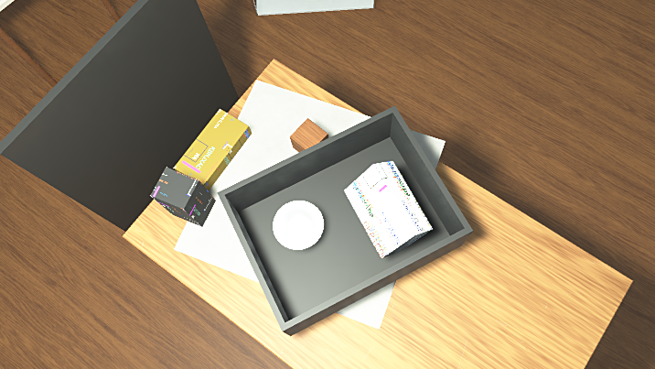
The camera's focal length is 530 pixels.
(1) Compare the bowl at pixel 298,224 with the spot at 576,166: which one is closer to the camera? Return JSON.
Solution: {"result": "bowl at pixel 298,224"}
(2) How far back from the lens is the cube at pixel 307,135 in cm? No need to be exact. Return JSON.
Solution: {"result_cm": 115}
(3) how far away is the box at pixel 183,197 from the camera in this shot
(in cm) No need to be exact. Return JSON.
Solution: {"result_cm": 104}
(4) how far away is the spot at 608,45 from the camera in this shot
(in cm) No need to be exact. Return JSON.
Solution: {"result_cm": 218}
(5) For this image, determine the depth of the spot at 421,216. (in cm) No need to be exact. Return JSON.
Solution: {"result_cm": 104}
(6) What distance separates the spot at 338,355 from the camera in cm? No need to be exact. Return JSON.
Solution: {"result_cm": 105}
(7) How far off is the spot at 292,276 from whoever took this picture in cm? No need to be exact. Return JSON.
Solution: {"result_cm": 110}
(8) What's the distance to the spot at 194,189 from the camera position in cm? No need to be exact. Return JSON.
Solution: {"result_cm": 105}
